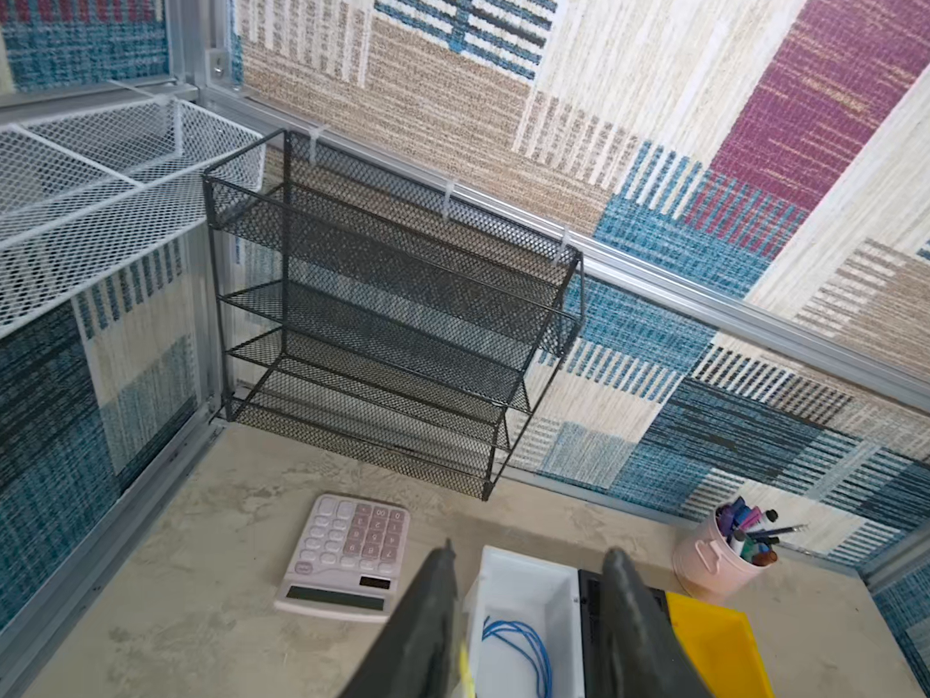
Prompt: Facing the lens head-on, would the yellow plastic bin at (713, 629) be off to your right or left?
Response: left

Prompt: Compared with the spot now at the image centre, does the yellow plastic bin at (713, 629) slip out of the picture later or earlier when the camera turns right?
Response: later

